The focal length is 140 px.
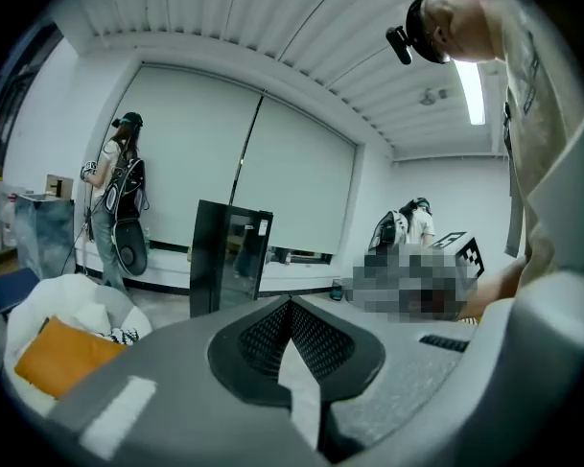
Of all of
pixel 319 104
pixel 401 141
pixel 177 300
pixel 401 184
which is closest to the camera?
pixel 177 300

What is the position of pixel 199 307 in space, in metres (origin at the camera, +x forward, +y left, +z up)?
(0.865, 0.645, -0.528)

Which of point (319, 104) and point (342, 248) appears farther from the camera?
point (342, 248)

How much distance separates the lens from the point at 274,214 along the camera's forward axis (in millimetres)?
1799

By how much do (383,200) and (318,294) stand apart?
2078 mm

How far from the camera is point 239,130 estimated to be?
1.375 meters

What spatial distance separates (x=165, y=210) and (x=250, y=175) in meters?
1.025

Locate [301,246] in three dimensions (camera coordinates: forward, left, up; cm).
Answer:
(205.4, -13.6, -19.2)

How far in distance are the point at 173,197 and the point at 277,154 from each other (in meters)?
1.296

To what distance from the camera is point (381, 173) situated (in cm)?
232.1

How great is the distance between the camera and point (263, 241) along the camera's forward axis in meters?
0.996

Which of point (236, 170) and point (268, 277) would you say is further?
point (268, 277)

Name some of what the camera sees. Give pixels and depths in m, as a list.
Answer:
- fridge (229, 256): 0.794 m

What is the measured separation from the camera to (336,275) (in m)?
2.217

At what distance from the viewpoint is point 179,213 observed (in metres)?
1.305

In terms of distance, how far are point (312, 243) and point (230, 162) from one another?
1514 mm

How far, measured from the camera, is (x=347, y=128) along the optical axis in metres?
1.825

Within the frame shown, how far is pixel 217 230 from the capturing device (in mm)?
732
